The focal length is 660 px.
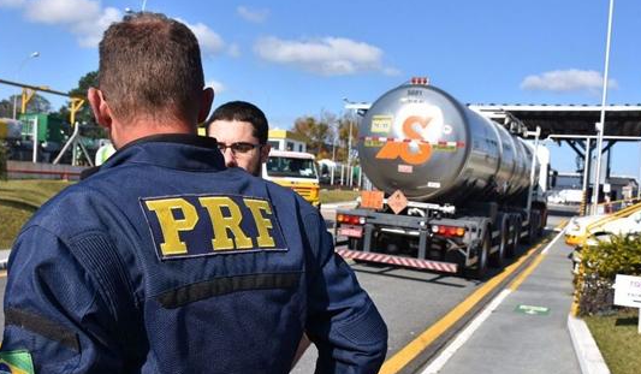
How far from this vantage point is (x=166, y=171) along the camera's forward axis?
1.53m

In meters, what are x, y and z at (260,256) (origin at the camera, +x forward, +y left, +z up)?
(1.61, 0.15, -0.17)

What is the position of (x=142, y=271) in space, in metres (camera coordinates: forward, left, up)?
(1.37, 0.37, -0.18)

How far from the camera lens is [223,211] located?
5.17 feet

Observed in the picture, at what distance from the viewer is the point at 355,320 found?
1.85m

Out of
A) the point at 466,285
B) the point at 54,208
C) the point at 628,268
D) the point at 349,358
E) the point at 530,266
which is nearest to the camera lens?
the point at 54,208

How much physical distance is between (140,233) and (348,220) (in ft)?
35.6

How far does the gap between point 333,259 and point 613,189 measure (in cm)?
6656

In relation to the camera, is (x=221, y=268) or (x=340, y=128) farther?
(x=340, y=128)

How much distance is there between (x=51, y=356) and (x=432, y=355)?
589cm

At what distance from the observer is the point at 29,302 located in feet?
4.15

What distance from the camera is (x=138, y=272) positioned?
1.37 metres

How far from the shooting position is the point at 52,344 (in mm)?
1248

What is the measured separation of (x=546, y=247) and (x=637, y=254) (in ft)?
41.1

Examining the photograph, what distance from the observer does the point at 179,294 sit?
1.41 m

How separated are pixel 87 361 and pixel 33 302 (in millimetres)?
155

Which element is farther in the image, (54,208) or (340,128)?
(340,128)

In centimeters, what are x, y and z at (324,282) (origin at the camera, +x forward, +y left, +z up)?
(182, -1, -26)

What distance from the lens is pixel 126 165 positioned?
152cm

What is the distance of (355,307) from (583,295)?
746cm

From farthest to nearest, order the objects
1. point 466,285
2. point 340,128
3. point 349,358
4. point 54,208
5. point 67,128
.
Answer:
point 340,128 > point 67,128 > point 466,285 > point 349,358 > point 54,208

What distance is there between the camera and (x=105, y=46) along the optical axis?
5.15 ft

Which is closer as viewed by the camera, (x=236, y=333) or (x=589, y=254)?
(x=236, y=333)
